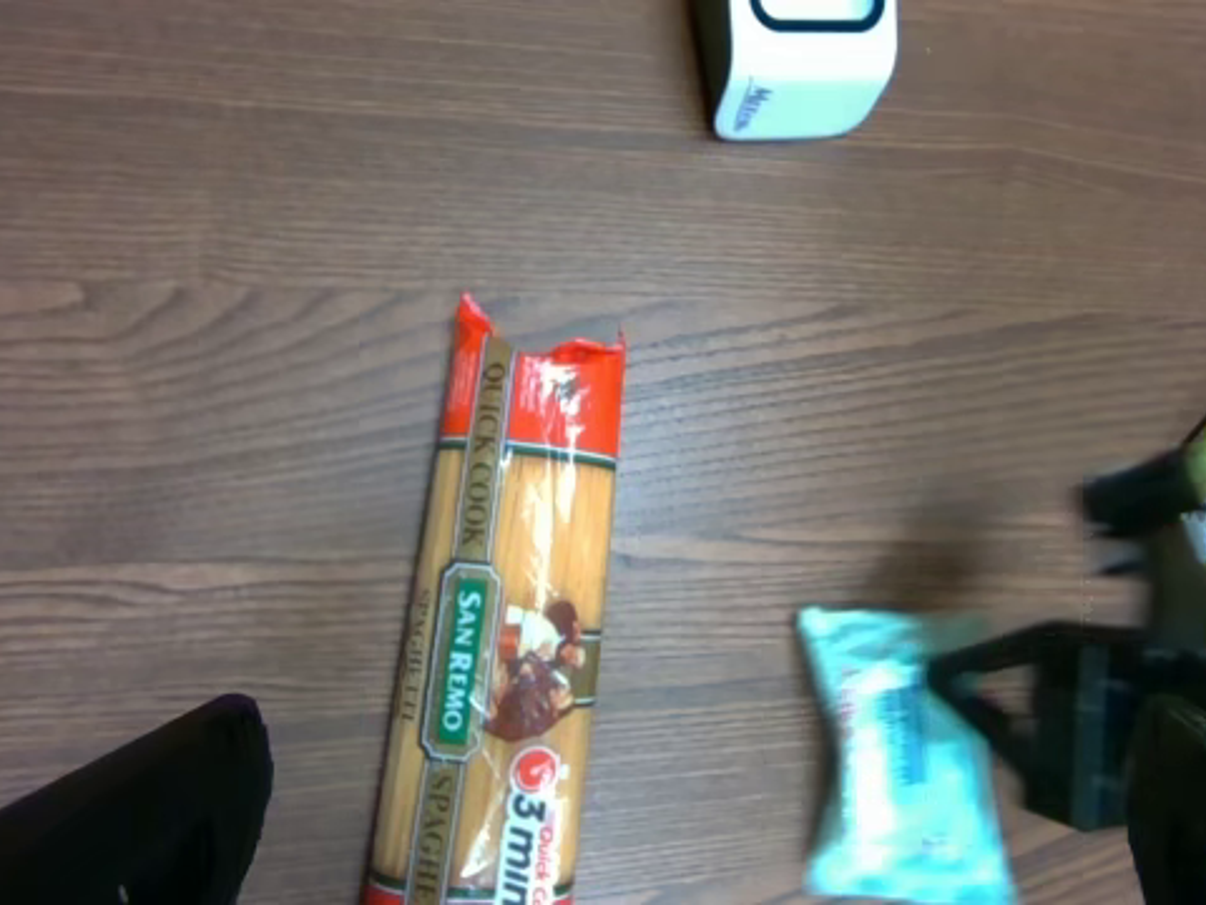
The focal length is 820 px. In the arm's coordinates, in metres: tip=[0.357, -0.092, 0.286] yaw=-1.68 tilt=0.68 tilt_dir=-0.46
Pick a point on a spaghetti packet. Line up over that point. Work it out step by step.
Spaghetti packet: pixel (483, 790)
Where the gripper would land: (513, 641)
Gap right in the image ≈ -0.009 m
Gap up in the image ≈ -0.058 m
Image right, in the arm's axes = (cos(yaw), sin(yaw)) = (cos(-1.68), sin(-1.68)) = (-0.109, -0.994)
Image up, in the arm's axes = (-sin(yaw), cos(yaw)) = (0.994, -0.109)
Move = gap right * image right + gap up * image up = -0.009 * (-0.109, -0.994) + (-0.058) * (0.994, -0.109) = (-0.057, 0.015) m
New position = tip + move = (0.357, -0.092) + (-0.057, 0.015) = (0.300, -0.077) m
Distance to move = sqrt((-0.057)^2 + 0.015^2) = 0.059 m
Lined up before the move (within 0.02 m)? 0.059 >= 0.02, so no
